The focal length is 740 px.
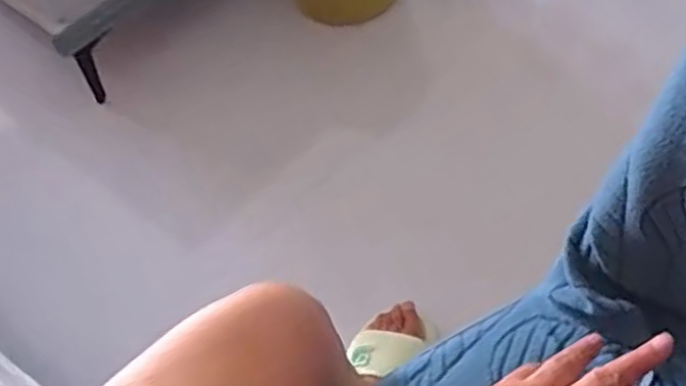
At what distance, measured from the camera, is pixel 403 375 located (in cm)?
55.7

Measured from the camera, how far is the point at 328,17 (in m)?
1.456

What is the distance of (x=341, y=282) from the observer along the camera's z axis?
6.864ft

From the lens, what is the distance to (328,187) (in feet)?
6.550

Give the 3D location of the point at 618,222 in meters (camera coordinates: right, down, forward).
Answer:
(0.199, 0.021, 0.516)

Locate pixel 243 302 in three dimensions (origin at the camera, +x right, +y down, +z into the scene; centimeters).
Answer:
(-6.4, 7.3, 51.4)

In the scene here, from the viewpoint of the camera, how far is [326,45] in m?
1.761

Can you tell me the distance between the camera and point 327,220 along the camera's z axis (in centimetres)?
203.2

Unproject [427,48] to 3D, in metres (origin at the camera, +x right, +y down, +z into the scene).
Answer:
(0.224, -0.373, 1.904)

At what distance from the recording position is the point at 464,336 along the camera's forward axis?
0.572 metres

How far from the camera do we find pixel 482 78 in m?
2.097

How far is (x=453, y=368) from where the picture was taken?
21.85 inches
